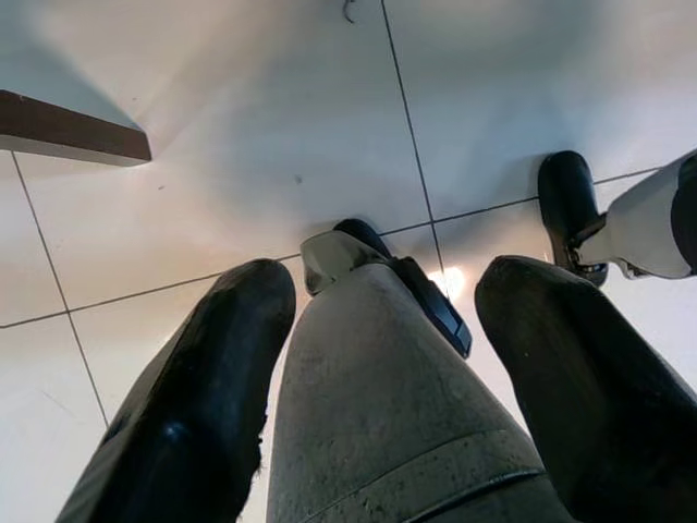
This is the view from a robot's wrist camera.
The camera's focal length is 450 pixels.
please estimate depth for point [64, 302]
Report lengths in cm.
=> Maybe 62.6 centimetres.
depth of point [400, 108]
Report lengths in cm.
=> The camera is 58.9 centimetres from point [400, 108].
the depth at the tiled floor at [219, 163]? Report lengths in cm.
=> The camera is 59.7 centimetres from the tiled floor at [219, 163].
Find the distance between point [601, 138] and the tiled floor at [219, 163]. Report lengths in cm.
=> approx 51.6 centimetres
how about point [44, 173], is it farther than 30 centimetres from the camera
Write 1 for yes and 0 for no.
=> 1
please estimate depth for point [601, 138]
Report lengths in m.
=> Approximately 0.596 metres.
